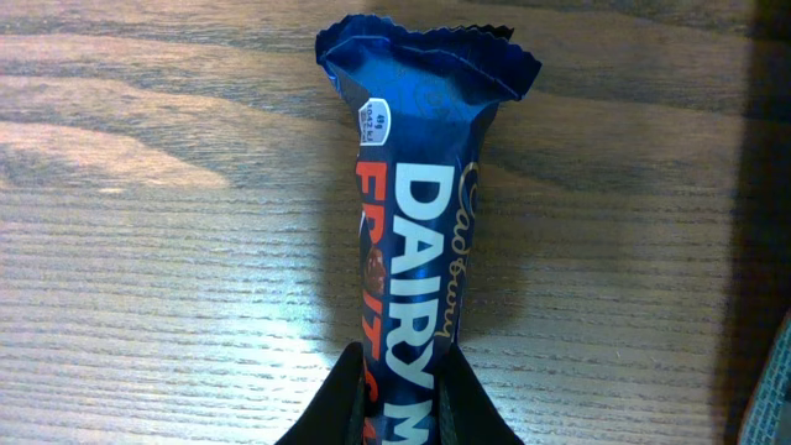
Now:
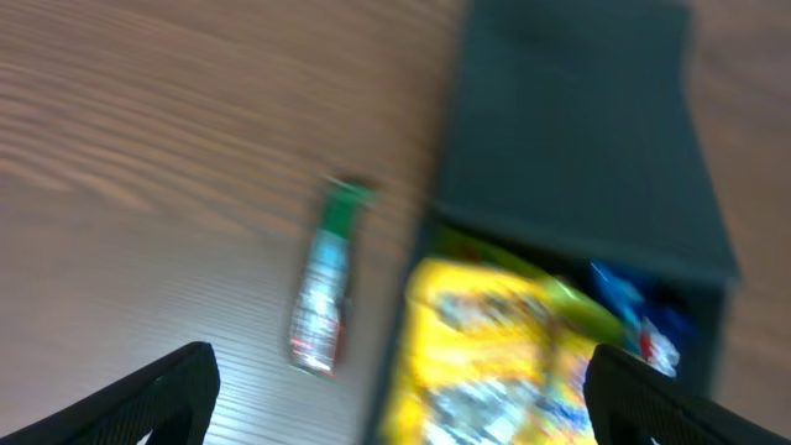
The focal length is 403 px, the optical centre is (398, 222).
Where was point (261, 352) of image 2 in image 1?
out of view
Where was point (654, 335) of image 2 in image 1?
out of view
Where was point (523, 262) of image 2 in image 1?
out of view
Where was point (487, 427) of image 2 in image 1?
out of view
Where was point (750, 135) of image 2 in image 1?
out of view
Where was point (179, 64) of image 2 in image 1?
out of view
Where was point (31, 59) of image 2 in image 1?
out of view
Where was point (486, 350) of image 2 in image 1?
out of view
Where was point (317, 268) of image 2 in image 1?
out of view
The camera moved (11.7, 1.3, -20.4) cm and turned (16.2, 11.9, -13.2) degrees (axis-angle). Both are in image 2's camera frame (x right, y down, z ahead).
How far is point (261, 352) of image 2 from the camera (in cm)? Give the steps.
Match in image 1: out of view, so can't triangulate
Depth by eye ≈ 29.2 cm
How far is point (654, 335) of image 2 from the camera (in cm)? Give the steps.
Match in image 1: out of view, so can't triangulate
Depth by eye ≈ 26.3 cm
